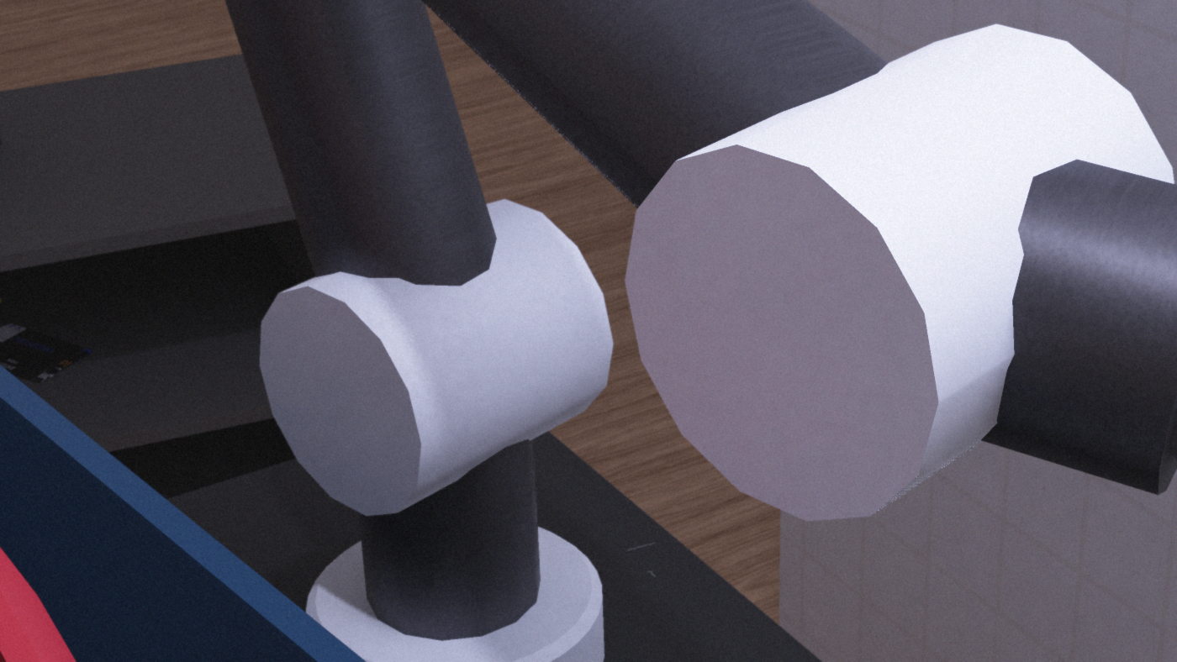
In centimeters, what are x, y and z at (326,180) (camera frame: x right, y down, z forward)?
(-9.1, -5.2, 75.7)

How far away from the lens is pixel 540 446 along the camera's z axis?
101.2 centimetres

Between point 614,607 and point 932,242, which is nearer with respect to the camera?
point 932,242

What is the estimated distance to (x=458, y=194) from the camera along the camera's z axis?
0.769 meters

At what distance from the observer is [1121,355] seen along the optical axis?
17.94 inches

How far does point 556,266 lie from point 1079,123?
1.069ft

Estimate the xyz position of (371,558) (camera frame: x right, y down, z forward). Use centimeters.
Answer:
(-8.2, 8.5, 82.2)

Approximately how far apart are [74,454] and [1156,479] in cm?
35.6

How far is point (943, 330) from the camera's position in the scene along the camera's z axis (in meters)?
0.447

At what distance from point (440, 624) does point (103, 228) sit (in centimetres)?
65.5

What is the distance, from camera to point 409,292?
758 mm

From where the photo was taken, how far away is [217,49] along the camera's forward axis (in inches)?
148.39

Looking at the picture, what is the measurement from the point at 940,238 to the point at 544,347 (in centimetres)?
34.1

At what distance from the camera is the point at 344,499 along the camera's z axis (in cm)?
79.2

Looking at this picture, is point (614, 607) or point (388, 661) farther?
point (614, 607)

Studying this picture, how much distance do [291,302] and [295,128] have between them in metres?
0.062

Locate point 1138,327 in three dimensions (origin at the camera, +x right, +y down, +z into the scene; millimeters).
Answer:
(114, -1, 454)

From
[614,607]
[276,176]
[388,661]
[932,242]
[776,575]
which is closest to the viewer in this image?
[932,242]

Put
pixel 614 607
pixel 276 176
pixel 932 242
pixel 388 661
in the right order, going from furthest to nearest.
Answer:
pixel 276 176, pixel 614 607, pixel 388 661, pixel 932 242

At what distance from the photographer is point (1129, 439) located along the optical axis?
18.23 inches

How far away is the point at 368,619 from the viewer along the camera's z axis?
0.834 meters

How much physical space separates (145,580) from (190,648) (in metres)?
0.028

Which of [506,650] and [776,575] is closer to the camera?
[506,650]
